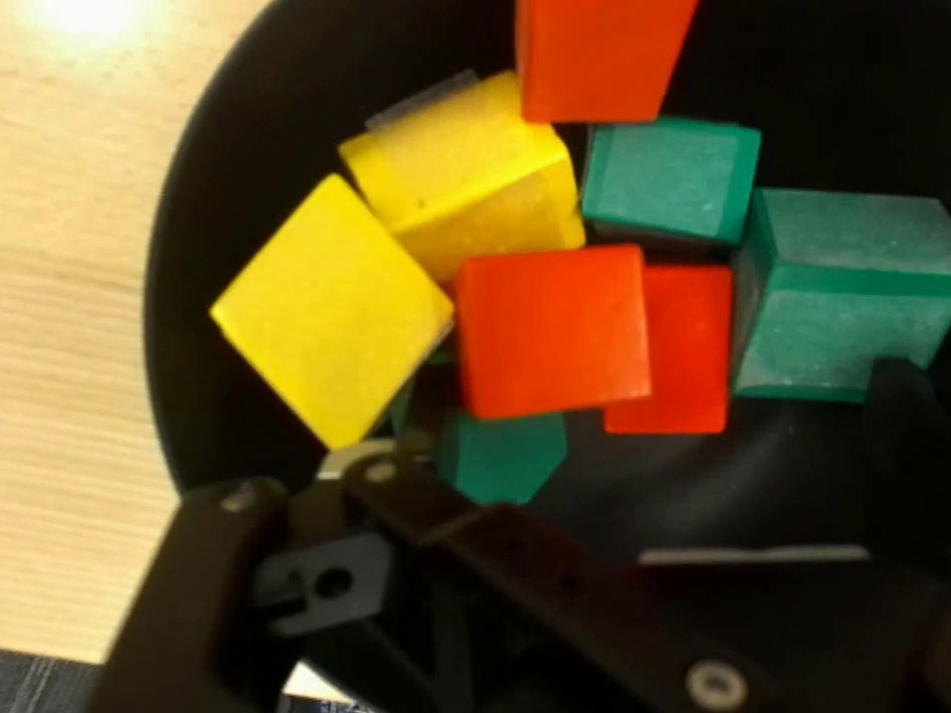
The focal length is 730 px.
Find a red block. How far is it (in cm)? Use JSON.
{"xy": [551, 305], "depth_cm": 15.1}
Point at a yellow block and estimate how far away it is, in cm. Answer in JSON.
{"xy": [331, 313], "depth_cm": 14.0}
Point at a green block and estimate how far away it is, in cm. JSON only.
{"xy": [859, 265], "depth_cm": 14.8}
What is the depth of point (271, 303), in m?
0.138
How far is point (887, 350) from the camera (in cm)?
16.0
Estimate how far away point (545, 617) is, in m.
0.078
